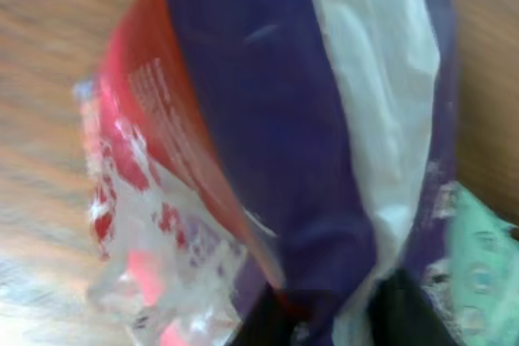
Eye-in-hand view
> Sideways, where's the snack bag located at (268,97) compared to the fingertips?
Left by 1 cm.
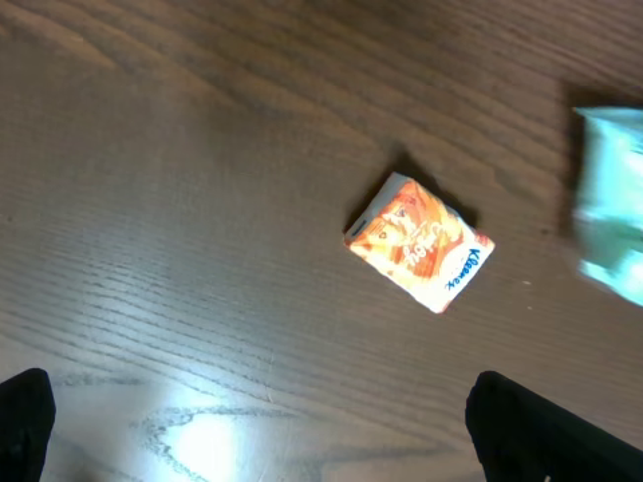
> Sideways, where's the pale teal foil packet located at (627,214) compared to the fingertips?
Right by 23 cm.
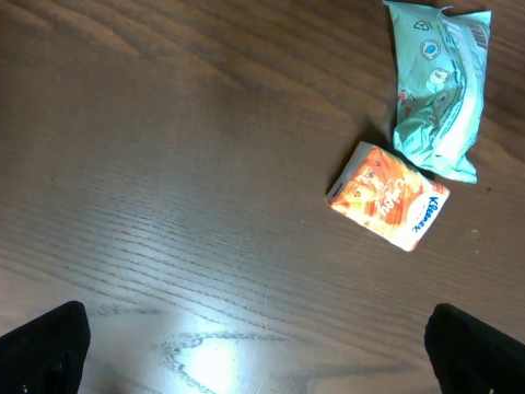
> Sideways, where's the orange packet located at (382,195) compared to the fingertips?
Right by 9 cm.
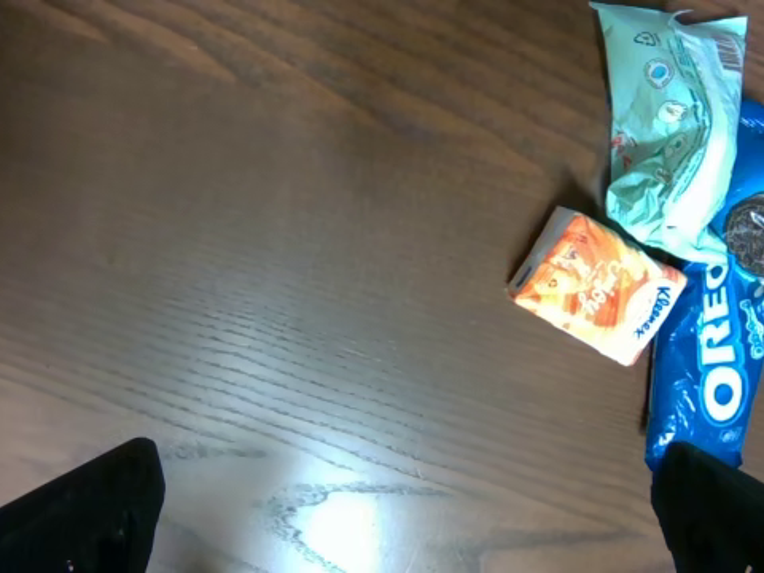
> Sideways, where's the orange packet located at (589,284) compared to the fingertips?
Right by 9 cm.
